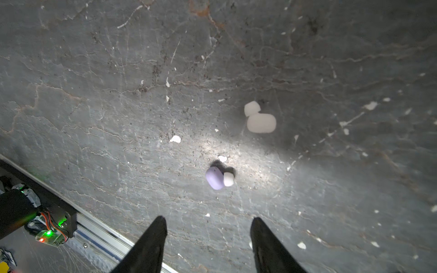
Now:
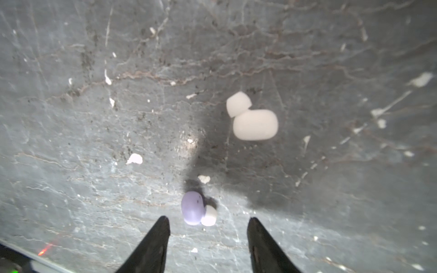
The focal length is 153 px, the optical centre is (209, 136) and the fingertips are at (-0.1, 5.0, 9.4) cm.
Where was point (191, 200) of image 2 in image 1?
[212, 173]
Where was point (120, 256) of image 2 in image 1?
[149, 215]
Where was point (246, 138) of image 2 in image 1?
[255, 131]
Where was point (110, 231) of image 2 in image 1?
[145, 193]
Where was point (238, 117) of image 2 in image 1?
[251, 117]
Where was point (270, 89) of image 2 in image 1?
[274, 101]
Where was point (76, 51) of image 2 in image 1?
[150, 64]
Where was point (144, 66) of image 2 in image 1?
[193, 78]
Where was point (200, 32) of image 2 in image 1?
[232, 61]
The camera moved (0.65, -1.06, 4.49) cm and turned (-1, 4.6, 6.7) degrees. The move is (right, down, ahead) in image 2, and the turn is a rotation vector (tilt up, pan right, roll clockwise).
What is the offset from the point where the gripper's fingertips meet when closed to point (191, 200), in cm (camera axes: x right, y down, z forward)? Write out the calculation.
Match in image 1: (212, 173)
Lens distortion: small
Without the rotation = (212, 173) rotated by (1, -4.6, -6.7) degrees = (204, 170)
Parallax in y = 170 - 200 = -30 px
Pixels from centre = 170 - 136 = 34 px
Depth = (focal length * move down - pixels from centre * move ahead) / parallax = (153 * (-1.06) - 34 * 4.49) / (-30) = (-162.18 - 152.66) / (-30) = -314.84 / (-30) = 10.5 cm
Right of the camera ≈ -1.2 cm
Down from the camera ≈ 4.1 cm
From the fingertips = (right, down, depth) - fingertips = (-1.2, 4.1, 10.5) - (-0.1, 5.0, 9.4) = (-1.1, -0.9, 1.1) cm
If I closed now, would that point be between the fingertips? maybe
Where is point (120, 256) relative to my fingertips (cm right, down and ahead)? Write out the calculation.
Match in image 1: (149, 215)
Lens distortion: small
Without the rotation = (149, 215) rotated by (1, -4.6, -6.7) degrees = (145, 222)
Parallax in y = 222 - 256 = -34 px
Pixels from centre = 222 - 136 = 86 px
Depth = (focal length * move down - pixels from centre * move ahead) / parallax = (153 * (-1.06) - 86 * 4.49) / (-34) = (-162.18 - 386.14) / (-34) = -548.32 / (-34) = 16.1 cm
Right of the camera ≈ -9.4 cm
Down from the camera ≈ 11.8 cm
From the fingertips = (right, down, depth) - fingertips = (-9.4, 11.8, 16.1) - (-0.1, 5.0, 9.4) = (-9.3, 6.8, 6.7) cm
If I closed now, would that point be between the fingertips? no
